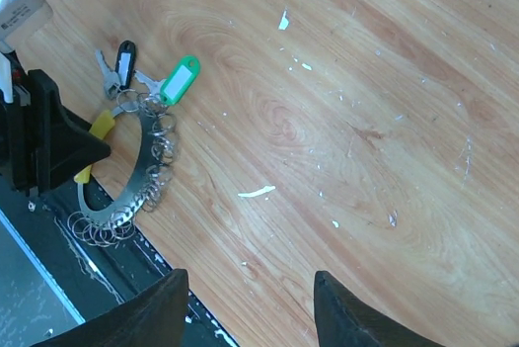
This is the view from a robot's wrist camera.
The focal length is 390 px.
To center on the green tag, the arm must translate left.
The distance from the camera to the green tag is 0.34 m.
